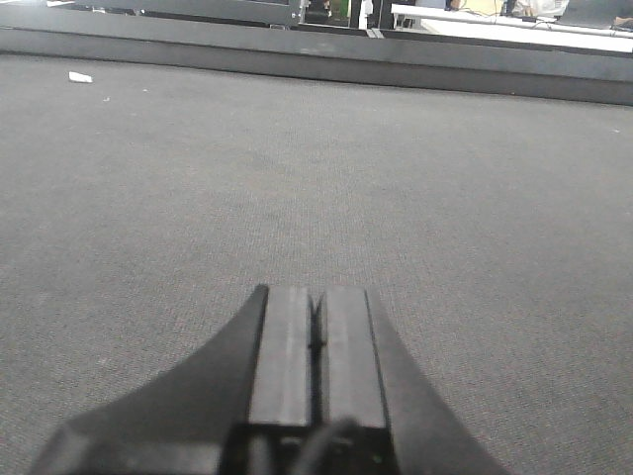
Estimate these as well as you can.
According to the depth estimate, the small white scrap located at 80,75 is 29.8 inches from the camera.
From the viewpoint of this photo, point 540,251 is 16.1 inches away.
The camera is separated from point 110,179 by 18.2 inches.
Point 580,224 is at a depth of 18.2 inches.
